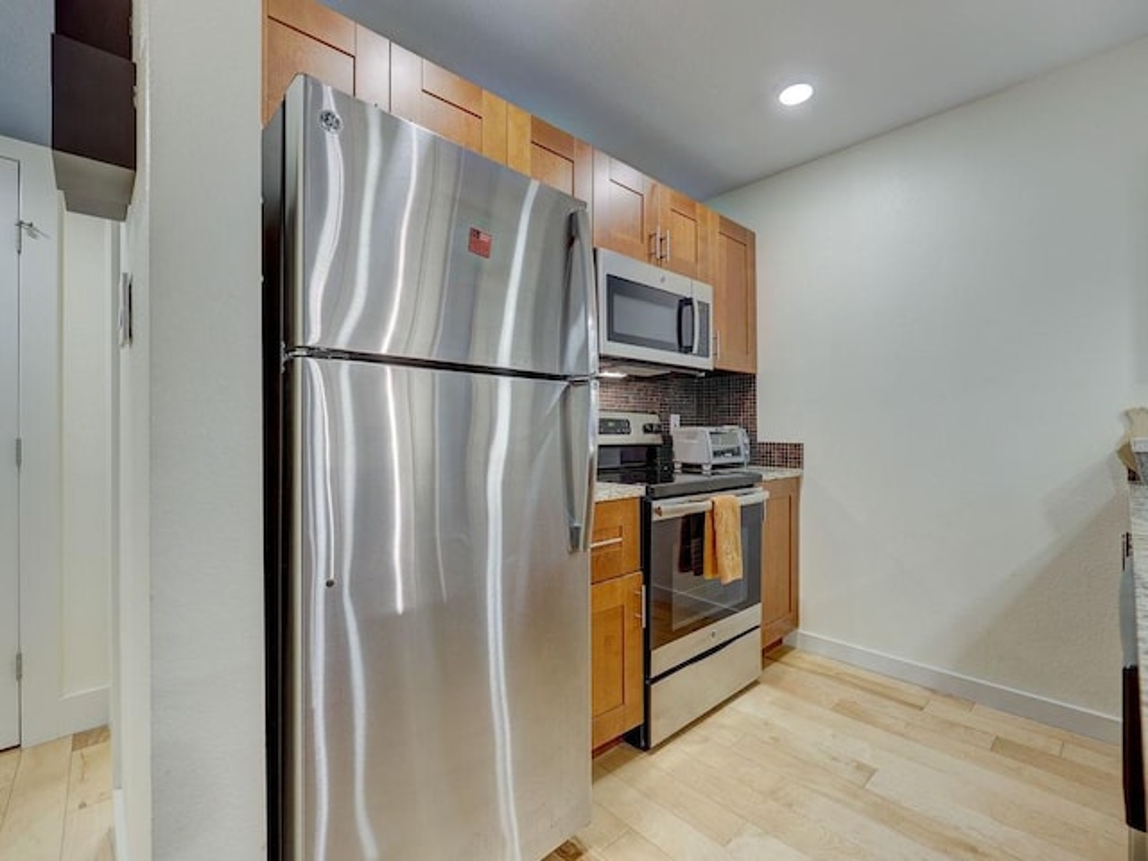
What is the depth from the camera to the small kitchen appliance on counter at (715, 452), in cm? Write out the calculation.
Edges: (672, 449), (750, 448)
True span across the line of sight ≈ 36.8 cm
Span in the image = √((750 - 672)² + (449 - 448)²) = 78 px
Focal length ≈ 540 px
Depth = focal length × true span / span in the image = 540 × 36.8 / 78 = 254.8 cm
